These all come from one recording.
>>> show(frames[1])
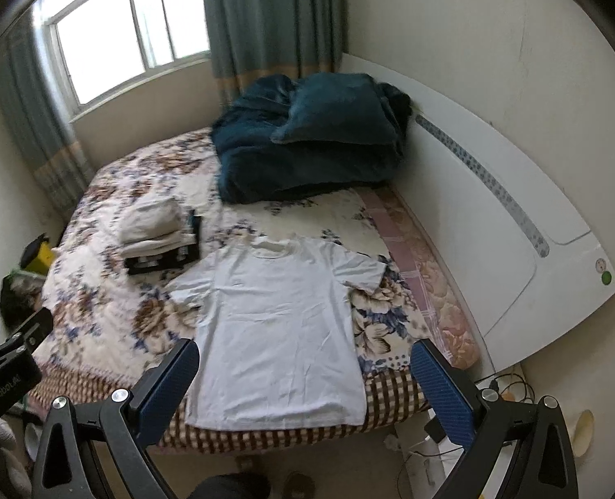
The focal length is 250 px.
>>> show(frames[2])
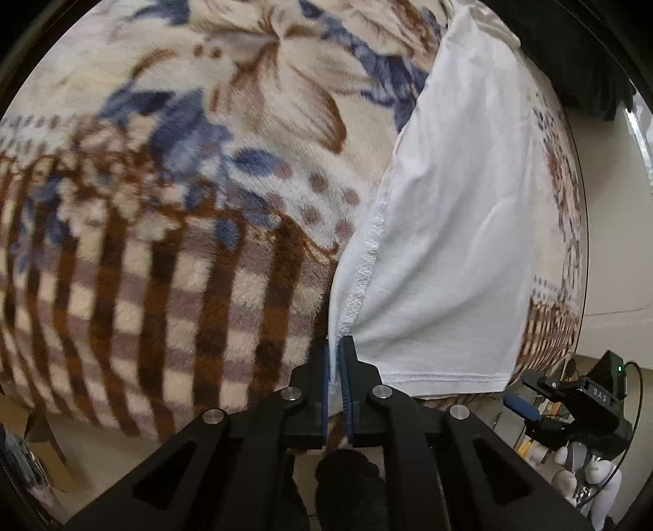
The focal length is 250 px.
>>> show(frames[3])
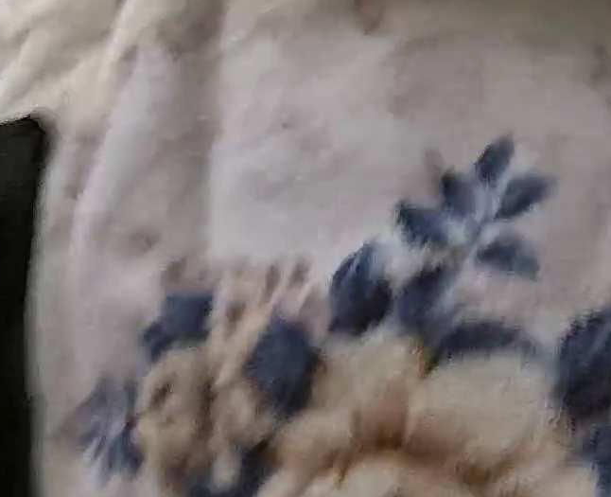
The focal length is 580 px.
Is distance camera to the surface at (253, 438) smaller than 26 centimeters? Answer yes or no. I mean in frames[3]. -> Yes.
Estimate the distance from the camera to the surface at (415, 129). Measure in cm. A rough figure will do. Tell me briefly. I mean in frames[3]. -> 20 centimeters.
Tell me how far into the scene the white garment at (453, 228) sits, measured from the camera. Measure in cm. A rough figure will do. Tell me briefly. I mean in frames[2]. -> About 16 centimeters.
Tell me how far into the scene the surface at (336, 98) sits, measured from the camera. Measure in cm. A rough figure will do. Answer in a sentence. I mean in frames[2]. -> It's roughly 13 centimeters from the lens.
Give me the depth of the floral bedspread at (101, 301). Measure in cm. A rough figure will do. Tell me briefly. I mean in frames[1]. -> Maybe 68 centimeters.
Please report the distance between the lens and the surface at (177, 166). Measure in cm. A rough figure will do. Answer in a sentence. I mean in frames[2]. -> I'd say 10 centimeters.
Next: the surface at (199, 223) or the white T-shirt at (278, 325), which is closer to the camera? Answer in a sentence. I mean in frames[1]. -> The white T-shirt at (278, 325) sits closer.
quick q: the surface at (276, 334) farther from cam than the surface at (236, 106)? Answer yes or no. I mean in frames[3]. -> No.
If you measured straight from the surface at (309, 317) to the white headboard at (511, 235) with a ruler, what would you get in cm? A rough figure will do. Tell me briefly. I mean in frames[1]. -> approx 60 centimeters
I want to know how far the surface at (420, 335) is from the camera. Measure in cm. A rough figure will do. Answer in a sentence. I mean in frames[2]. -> Its depth is about 16 centimeters.
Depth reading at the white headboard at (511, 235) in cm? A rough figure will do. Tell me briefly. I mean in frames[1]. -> About 51 centimeters from the camera.
